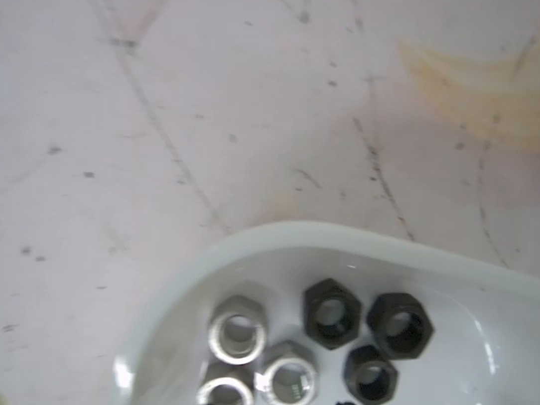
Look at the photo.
[request] Looking at this photo, what's the depth of the surface at 58,331 (cm)? No need to be exact.
[reply] It's about 14 cm away.
[request] Checking: how far is the surface at 504,237 from my camera right now (cm)? No need to be exact.
[reply] 15 cm.
[request] Along the viewing direction, how far away is the surface at 413,394 (cm)? No need to be exact.
[reply] Roughly 15 cm.
[request] Any idea how far the surface at 333,356 is from the surface at 504,237 (cm)? No need to be exact.
[reply] Estimated: 9 cm.
[request] What distance separates the surface at 333,356 from the camera (cm)? No need to be exact.
[reply] The camera is 15 cm from the surface at 333,356.
